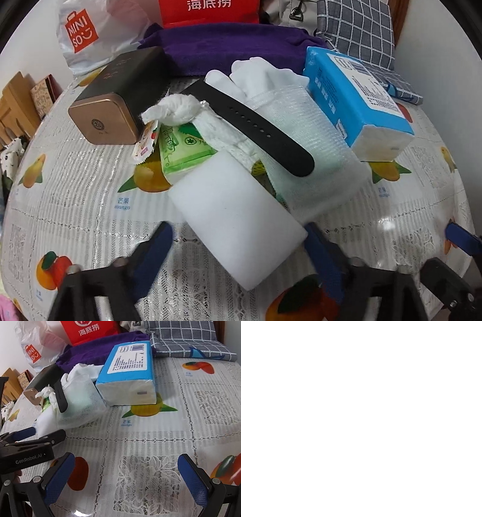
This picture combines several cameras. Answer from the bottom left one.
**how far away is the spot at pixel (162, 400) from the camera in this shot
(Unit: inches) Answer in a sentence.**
The spot at pixel (162, 400) sits 7.9in from the camera.

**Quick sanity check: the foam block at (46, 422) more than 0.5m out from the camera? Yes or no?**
no

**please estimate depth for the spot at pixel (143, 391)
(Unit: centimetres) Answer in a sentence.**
The distance between the lens and the spot at pixel (143, 391) is 18.0cm.

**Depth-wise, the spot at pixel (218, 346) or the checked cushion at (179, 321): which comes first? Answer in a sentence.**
Of the spot at pixel (218, 346) and the checked cushion at (179, 321), the camera is closer to the spot at pixel (218, 346).

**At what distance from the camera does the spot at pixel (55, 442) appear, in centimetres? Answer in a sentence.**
The spot at pixel (55, 442) lies at roughly 16.4cm from the camera.

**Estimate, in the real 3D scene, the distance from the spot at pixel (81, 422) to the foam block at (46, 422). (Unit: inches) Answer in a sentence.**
The estimated distance from the foam block at (46, 422) to the spot at pixel (81, 422) is 2.9in.

